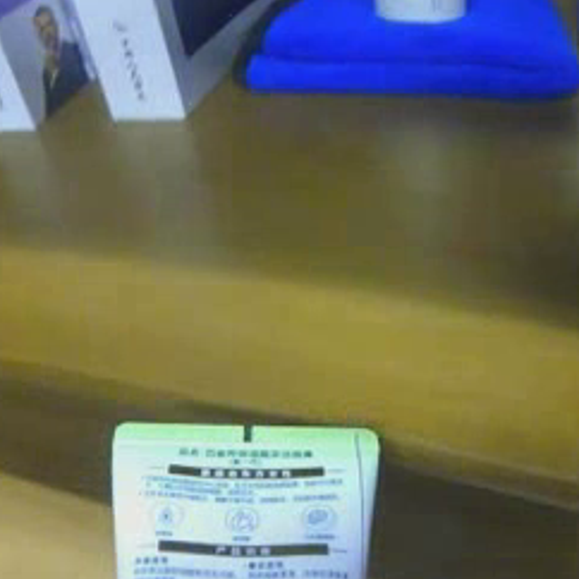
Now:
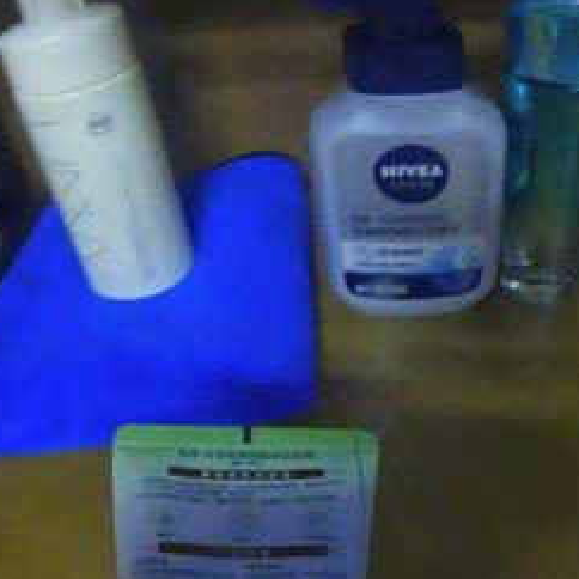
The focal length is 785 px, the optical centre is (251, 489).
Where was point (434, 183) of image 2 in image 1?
out of view
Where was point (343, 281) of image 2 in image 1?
out of view
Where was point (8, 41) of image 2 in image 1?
out of view
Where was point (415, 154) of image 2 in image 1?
out of view
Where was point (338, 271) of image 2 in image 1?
out of view
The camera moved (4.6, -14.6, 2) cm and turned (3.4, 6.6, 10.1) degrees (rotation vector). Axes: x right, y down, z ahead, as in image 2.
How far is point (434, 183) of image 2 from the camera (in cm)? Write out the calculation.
Match in image 1: out of view, so can't triangulate
Depth ≈ 22.2 cm
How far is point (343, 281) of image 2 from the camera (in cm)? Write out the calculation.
Match in image 1: out of view, so can't triangulate
Depth ≈ 26.8 cm
